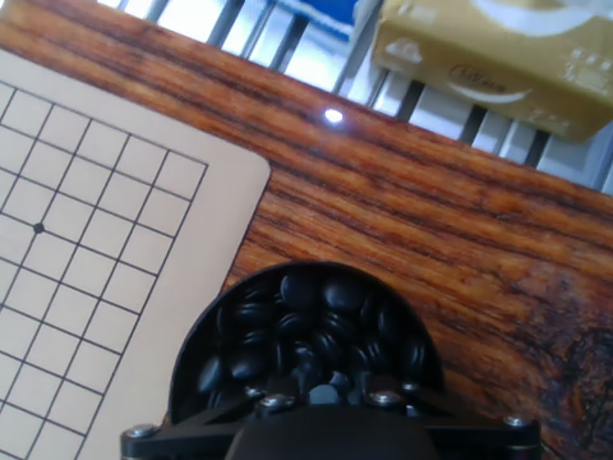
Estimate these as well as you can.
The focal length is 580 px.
In this picture, how far from the camera is the surface at <302, 179>? Answer: 331 mm
What's the depth of the surface at <106, 367> in this frame? Answer: 318 mm
distance camera the surface at <173, 100> Answer: 339 mm
